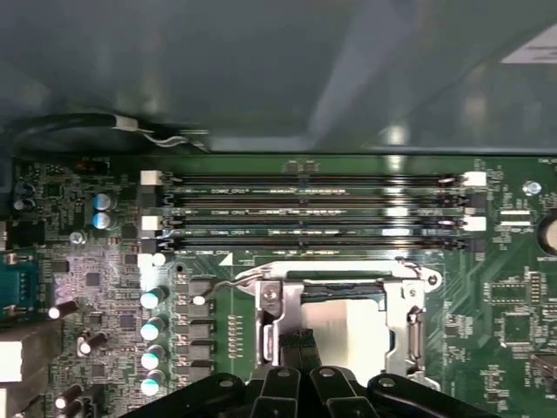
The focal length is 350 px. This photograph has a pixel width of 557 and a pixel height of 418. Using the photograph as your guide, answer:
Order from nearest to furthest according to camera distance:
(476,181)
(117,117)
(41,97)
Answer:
1. (41,97)
2. (117,117)
3. (476,181)

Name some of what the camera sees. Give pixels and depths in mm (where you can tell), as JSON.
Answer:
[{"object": "thin wire lever", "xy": [229, 282]}, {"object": "green motherboard", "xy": [513, 331], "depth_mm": 176}, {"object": "cpu cover", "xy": [410, 324], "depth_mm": 168}]

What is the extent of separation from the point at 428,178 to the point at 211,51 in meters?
0.132

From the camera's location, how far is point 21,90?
95 millimetres

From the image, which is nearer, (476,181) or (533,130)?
(533,130)

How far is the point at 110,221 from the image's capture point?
0.163m

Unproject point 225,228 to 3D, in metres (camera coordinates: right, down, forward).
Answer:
(-0.025, 0.008, 0.170)

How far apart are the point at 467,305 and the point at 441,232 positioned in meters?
0.041

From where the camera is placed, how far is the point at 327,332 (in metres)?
0.165

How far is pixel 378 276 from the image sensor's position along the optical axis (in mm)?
171

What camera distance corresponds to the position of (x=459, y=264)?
17.5 cm

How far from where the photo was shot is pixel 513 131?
135 millimetres

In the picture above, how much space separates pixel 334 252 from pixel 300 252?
0.055ft

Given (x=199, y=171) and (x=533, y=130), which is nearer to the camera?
(x=533, y=130)

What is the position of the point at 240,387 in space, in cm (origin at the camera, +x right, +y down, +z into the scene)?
(-1.1, 5.1, 10.1)

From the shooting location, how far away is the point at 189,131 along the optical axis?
0.483ft

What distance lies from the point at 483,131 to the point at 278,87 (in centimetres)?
9.0

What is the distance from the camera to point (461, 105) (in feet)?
0.334
